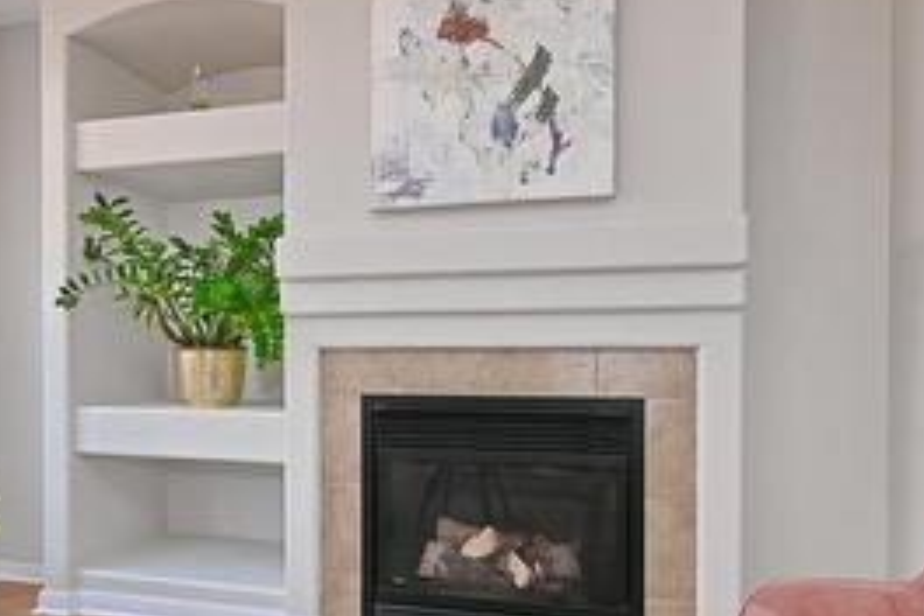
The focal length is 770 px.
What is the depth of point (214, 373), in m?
3.012
